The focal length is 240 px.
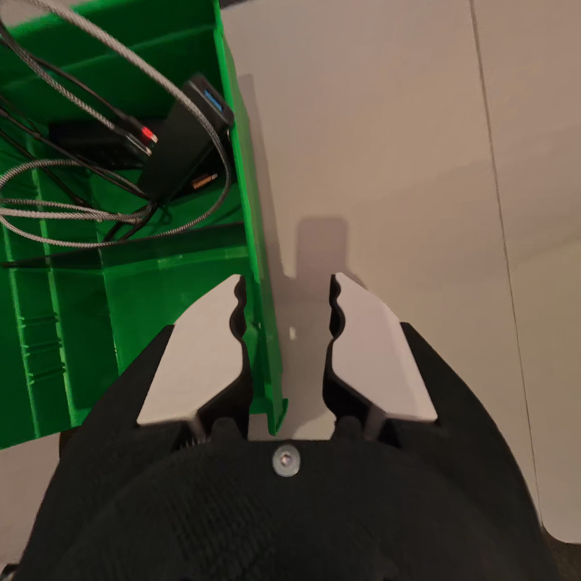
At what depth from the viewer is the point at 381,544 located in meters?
0.040

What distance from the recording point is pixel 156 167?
0.184m

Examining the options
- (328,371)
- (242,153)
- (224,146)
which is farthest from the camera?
(224,146)

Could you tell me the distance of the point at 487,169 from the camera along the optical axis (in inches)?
8.57

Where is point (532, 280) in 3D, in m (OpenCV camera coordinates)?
(0.235, -0.010, 0.236)

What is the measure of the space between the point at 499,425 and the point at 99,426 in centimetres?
30.4

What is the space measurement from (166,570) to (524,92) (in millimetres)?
391

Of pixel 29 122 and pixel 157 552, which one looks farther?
pixel 29 122

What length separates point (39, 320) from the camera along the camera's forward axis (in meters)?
0.208

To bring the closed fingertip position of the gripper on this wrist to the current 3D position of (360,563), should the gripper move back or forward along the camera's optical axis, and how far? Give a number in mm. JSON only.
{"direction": "back", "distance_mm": 107}

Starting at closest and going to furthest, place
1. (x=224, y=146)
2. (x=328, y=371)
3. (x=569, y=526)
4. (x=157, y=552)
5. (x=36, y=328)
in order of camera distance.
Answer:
(x=157, y=552) → (x=328, y=371) → (x=224, y=146) → (x=36, y=328) → (x=569, y=526)

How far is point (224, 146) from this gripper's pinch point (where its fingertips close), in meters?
0.115

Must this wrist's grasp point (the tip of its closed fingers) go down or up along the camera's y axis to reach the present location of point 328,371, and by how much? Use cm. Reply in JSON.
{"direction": "down", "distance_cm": 3.1}

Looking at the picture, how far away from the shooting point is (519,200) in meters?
0.237

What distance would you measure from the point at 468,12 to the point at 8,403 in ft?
1.636

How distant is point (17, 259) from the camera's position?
199 millimetres

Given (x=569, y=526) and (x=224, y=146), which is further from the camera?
(x=569, y=526)

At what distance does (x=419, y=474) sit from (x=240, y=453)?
0.036m

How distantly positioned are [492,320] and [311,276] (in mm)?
169

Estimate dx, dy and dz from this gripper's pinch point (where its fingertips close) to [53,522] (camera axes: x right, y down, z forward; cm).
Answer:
(-4.3, 5.0, -10.0)

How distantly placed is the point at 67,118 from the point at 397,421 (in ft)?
1.107

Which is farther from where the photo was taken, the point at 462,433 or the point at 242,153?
the point at 242,153

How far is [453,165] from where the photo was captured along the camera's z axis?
22.1cm

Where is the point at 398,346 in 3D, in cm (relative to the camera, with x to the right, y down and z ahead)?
(3.7, 1.9, 8.3)

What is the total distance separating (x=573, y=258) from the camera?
0.235 meters

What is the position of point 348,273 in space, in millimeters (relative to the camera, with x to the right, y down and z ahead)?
(56, -16, 238)

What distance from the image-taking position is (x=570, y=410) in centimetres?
22.6
